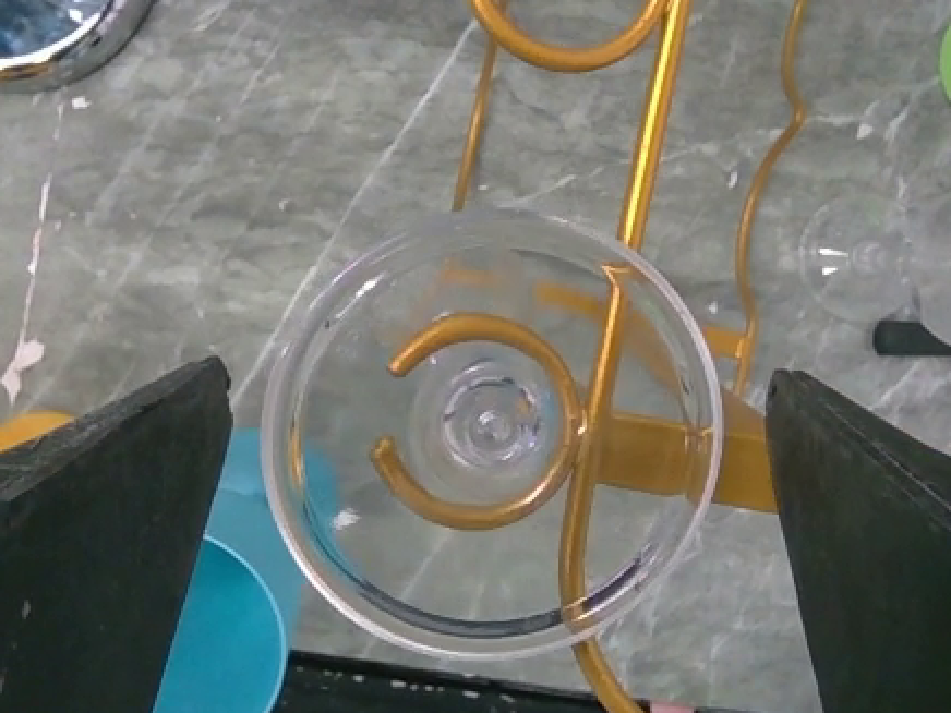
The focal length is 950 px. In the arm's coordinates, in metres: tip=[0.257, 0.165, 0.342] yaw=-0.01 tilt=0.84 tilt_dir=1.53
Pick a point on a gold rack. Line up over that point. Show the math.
Gold rack: at (616, 450)
Where the gripper would land: (491, 384)
Error right in the picture: about 0.020 m
Error up in the picture: about -0.011 m
Picture right, in the arm's axes = (cos(yaw), sin(yaw)) = (cos(-0.01), sin(-0.01)) = (1.000, -0.010)
Picture up, in the arm's axes = (-sin(yaw), cos(yaw)) = (0.010, 1.000)
Move = error right * picture right + error up * picture up = 0.020 * (1.000, -0.010) + (-0.011) * (0.010, 1.000) = (0.020, -0.011) m
Goal = tip + move = (0.257, 0.165) + (0.020, -0.011) = (0.277, 0.154) m
Distance to move = sqrt(0.020^2 + (-0.011)^2) = 0.023 m
Lined up before moving (within 0.02 m)? 0.023 >= 0.02, so no
